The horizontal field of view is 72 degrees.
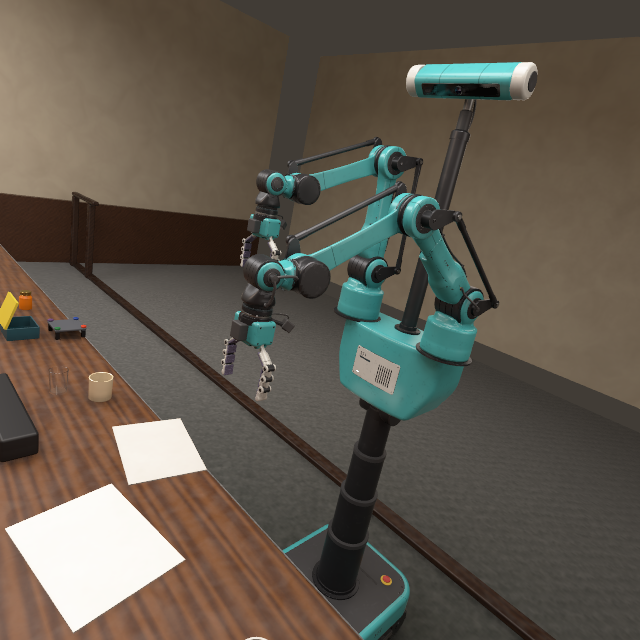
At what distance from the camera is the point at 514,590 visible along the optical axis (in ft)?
7.296

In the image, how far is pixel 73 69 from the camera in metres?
5.585

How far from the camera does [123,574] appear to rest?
3.390 feet

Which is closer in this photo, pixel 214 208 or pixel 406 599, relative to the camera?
pixel 406 599

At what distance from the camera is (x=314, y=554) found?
1.886 meters

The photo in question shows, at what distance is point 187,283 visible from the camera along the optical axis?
250.83 inches

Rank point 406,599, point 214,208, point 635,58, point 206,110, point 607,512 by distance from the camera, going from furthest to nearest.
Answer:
point 214,208 > point 206,110 > point 635,58 > point 607,512 > point 406,599

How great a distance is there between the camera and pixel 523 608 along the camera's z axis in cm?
213.0

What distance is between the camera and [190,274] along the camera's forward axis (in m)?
6.891

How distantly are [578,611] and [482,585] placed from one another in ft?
1.655

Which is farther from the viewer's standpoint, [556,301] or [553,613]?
[556,301]

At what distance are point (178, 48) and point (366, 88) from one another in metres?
3.123

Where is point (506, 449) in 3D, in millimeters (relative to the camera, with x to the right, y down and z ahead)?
(1531, 1063, 3593)

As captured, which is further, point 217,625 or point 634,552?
point 634,552

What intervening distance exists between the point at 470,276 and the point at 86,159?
570.3 centimetres

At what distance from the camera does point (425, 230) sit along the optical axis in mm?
1041

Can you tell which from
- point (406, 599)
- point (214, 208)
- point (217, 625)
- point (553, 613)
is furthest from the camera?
point (214, 208)

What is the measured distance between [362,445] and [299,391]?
7.524ft

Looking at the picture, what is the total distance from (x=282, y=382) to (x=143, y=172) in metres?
4.515

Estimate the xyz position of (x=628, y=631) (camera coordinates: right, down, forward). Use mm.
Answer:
(1498, 1513, 2126)

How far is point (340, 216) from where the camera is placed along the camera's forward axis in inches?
39.88

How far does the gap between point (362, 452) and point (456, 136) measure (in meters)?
1.086

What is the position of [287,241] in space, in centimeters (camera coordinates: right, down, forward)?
(-7.1, -17.2, 96.0)
